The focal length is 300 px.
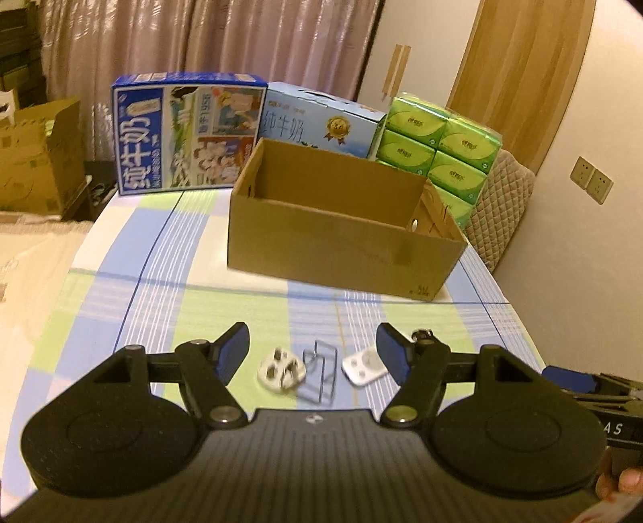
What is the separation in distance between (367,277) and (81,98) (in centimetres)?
171.7

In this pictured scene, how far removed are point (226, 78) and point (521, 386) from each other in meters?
0.556

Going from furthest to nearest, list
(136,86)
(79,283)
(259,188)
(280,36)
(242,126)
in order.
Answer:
1. (280,36)
2. (259,188)
3. (242,126)
4. (136,86)
5. (79,283)

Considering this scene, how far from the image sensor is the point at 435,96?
0.733 metres

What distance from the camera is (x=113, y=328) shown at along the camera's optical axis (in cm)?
30.3

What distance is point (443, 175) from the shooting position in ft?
2.014

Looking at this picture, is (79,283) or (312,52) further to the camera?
(312,52)

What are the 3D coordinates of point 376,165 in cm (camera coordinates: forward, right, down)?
(52.7, 11.6, -16.4)

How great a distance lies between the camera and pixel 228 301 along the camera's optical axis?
0.386 meters

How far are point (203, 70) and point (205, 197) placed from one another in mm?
997

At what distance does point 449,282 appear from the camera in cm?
52.1

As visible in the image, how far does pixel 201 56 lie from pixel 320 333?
1.327m

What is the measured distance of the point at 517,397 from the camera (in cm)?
5.6

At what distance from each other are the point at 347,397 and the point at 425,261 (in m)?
0.216

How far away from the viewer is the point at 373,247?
0.390 metres

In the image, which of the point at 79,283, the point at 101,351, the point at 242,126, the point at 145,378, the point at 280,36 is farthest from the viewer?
the point at 280,36

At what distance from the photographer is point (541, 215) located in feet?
2.740

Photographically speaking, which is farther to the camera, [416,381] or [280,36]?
[280,36]

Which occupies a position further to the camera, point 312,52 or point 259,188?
point 312,52

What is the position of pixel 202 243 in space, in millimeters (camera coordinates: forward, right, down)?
(454, -177, -19)

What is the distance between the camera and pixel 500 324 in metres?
0.459

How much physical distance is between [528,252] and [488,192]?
1.027ft

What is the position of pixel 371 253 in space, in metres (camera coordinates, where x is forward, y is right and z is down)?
(0.397, 0.077, -0.002)
